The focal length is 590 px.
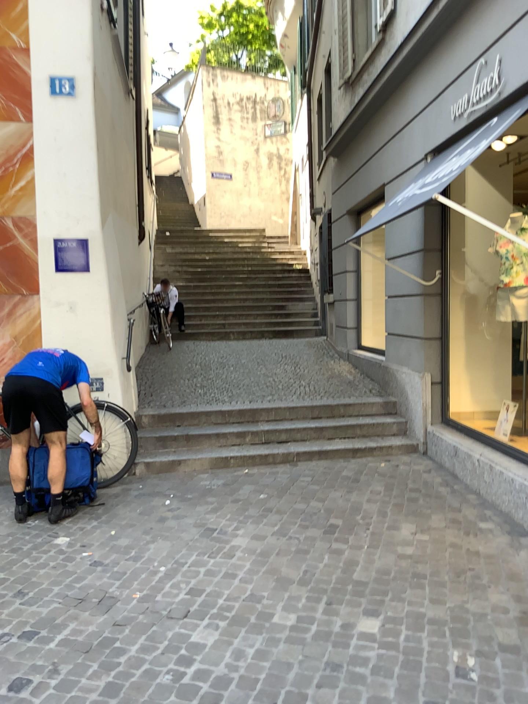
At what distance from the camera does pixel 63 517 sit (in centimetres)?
415

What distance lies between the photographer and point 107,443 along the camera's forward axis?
4867mm

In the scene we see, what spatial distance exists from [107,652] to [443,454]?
3177 millimetres

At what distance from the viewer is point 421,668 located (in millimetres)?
2424

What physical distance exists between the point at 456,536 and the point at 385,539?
0.45 m

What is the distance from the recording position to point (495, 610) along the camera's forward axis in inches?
111

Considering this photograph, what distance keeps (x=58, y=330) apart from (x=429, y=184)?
3.16 meters

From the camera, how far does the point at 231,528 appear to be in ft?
12.8

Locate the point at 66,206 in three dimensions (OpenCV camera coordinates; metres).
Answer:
(-1.65, -1.19, 4.86)

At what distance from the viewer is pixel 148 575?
3.30 metres

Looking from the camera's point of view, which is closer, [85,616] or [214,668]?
[214,668]

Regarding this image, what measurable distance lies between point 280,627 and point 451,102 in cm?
395

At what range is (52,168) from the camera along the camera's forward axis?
4859mm

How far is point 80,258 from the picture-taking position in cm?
492

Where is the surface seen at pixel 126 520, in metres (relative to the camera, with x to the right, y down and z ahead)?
(-0.97, 1.18, 4.08)

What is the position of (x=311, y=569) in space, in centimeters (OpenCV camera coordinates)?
(26, 123, 329)

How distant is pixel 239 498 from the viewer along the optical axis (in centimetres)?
444

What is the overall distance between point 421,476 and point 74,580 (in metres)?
2.80

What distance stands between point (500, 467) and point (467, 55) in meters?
3.01
